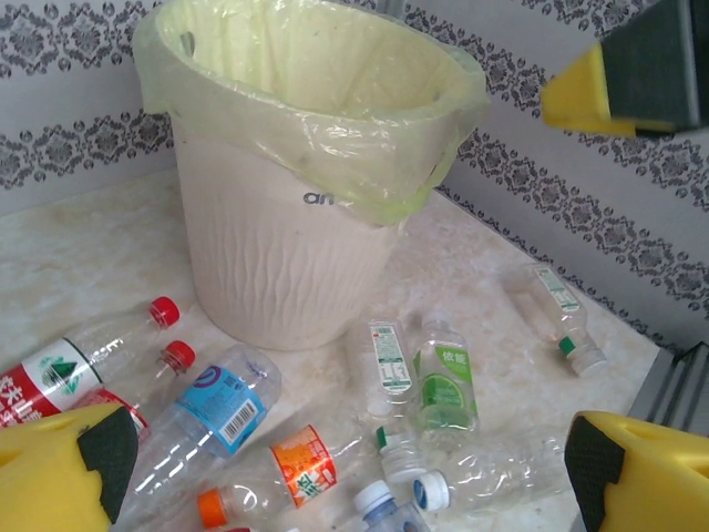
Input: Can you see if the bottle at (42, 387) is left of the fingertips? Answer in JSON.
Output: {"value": true}
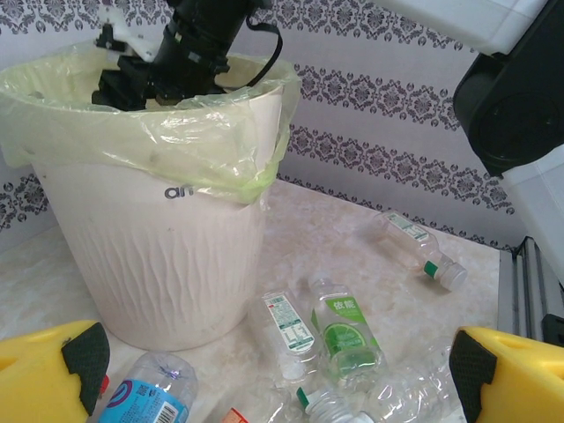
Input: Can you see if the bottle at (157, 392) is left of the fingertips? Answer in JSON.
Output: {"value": true}
